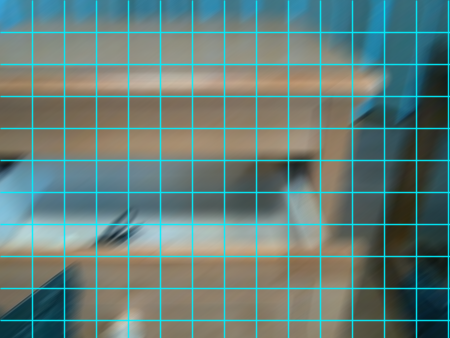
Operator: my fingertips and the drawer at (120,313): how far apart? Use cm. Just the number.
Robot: 25.1
